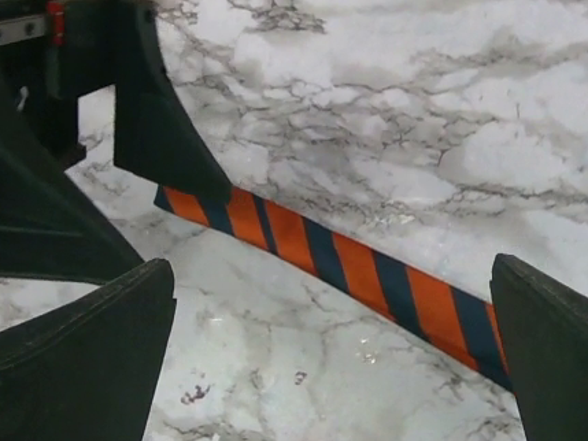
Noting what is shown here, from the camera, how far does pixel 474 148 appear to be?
0.349 metres

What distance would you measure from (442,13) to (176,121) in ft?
0.682

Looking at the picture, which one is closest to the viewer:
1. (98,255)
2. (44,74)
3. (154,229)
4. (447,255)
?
(98,255)

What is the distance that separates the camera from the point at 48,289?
47.7 cm

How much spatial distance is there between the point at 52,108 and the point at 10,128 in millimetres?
83

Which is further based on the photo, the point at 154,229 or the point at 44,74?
the point at 154,229

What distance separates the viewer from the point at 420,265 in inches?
13.83

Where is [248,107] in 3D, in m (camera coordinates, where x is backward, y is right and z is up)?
(-0.428, -0.035, 0.089)

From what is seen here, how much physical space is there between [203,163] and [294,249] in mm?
98

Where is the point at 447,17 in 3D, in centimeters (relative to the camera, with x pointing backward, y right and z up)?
(-37.3, 11.1, 14.7)

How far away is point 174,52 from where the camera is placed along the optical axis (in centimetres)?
46.9

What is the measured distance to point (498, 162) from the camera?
13.44 inches

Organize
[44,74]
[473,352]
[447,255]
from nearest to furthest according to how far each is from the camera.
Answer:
[44,74] → [473,352] → [447,255]

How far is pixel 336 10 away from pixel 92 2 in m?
0.199

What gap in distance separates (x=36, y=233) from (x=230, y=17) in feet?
0.930

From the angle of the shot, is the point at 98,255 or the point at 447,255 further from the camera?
the point at 447,255

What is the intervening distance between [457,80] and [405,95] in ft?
0.124

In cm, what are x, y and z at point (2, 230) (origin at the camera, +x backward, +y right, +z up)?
(-23.7, -12.1, -0.4)

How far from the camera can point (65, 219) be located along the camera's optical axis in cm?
23.1

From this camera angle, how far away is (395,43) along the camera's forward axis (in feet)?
1.267

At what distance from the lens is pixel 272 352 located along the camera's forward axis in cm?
38.3

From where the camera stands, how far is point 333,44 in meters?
0.407

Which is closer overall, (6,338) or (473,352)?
(6,338)
